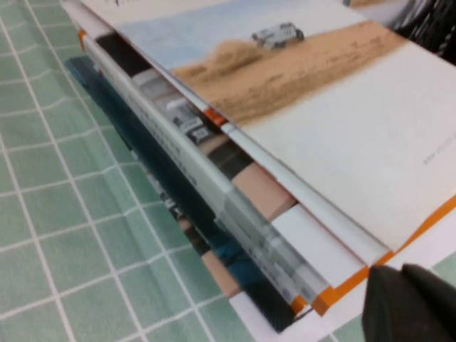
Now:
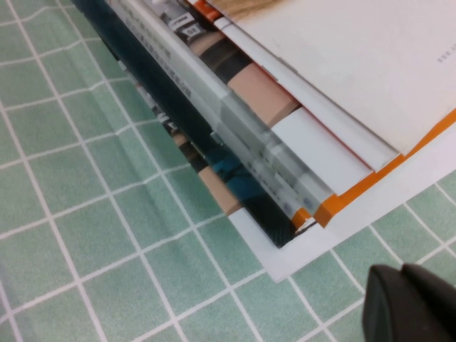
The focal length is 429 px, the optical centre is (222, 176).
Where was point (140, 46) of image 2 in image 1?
[152, 139]
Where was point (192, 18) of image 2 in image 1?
[201, 123]
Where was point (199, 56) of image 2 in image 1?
[207, 155]
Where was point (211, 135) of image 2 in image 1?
[215, 221]
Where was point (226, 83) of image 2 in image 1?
[230, 180]
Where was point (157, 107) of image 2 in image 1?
[164, 193]
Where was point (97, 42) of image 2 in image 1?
[112, 130]
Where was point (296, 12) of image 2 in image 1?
[292, 119]
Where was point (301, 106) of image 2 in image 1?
[298, 203]
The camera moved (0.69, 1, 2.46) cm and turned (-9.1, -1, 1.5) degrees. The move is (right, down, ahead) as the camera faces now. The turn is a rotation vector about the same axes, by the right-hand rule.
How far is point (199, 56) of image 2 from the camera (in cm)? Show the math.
Match in image 1: (207, 155)
Lens distortion: small
With the camera's turn undone = (207, 155) rotated by (9.1, 1, -1.5) degrees = (213, 86)
Shift in y = 86 − 56 = 30 px
Pixels from centre = 86 − 176 = -90 px
Depth = (focal length × move down − pixels from centre × move ahead) ÷ shift = (429 × 1 − (-90) × 2.46) ÷ 30 = (429 − (-221.4)) ÷ 30 = 650.4 ÷ 30 = 21.7 cm
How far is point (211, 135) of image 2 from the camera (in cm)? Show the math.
Match in image 1: (215, 221)
Lens distortion: small
With the camera's turn undone = (215, 221) rotated by (9.1, 1, -1.5) degrees = (223, 153)
Shift in y = 153 − 135 = 18 px
Pixels from centre = 153 − 176 = -23 px
Depth = (focal length × move down − pixels from centre × move ahead) ÷ shift = (429 × 1 − (-23) × 2.46) ÷ 18 = (429 − (-56.58)) ÷ 18 = 485.58 ÷ 18 = 27.0 cm
